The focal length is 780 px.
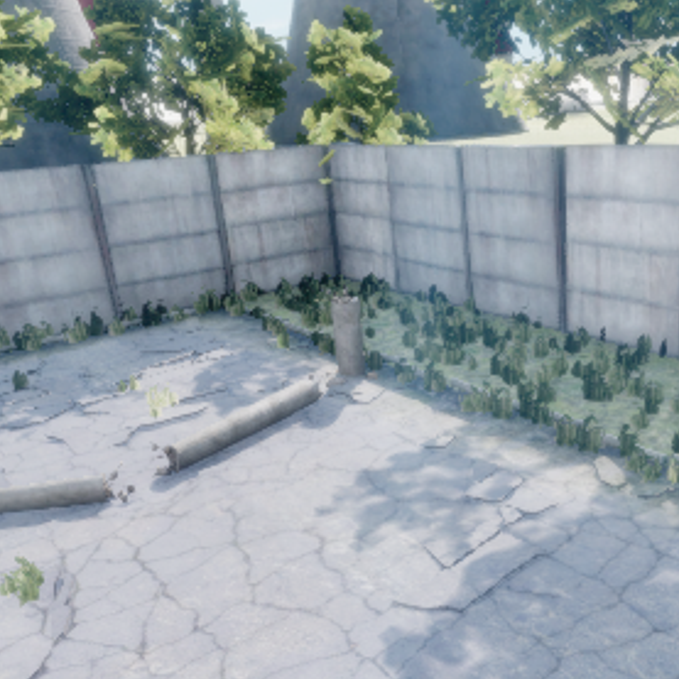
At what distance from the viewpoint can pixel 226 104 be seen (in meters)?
23.3

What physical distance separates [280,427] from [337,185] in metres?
11.2

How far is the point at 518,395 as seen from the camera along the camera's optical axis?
12396 mm

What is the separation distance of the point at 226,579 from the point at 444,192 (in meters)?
11.8

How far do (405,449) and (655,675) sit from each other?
5.39 metres

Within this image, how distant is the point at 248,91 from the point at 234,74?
57.3 inches

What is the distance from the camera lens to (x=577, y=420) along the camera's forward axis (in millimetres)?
11101

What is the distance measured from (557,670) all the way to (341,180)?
1712 cm

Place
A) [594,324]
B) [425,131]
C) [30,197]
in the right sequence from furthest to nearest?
[425,131] > [30,197] > [594,324]

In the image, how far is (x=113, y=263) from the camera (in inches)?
777

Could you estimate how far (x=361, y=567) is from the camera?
329 inches

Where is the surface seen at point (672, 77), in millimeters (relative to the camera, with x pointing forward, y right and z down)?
(14843, 6578, -5133)

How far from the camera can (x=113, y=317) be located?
62.2 feet

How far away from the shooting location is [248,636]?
7.49 metres

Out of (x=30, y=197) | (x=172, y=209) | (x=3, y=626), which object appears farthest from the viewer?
(x=172, y=209)

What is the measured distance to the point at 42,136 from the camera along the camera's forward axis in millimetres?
76583

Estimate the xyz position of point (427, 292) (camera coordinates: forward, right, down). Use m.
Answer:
(19.65, 2.33, -1.15)

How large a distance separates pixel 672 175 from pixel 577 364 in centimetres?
362

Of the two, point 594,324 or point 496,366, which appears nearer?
point 496,366

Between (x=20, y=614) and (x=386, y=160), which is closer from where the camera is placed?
(x=20, y=614)

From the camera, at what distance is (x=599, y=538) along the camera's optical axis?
27.2ft

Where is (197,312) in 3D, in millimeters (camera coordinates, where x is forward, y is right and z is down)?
(20422, -3389, -633)

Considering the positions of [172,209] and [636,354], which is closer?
[636,354]
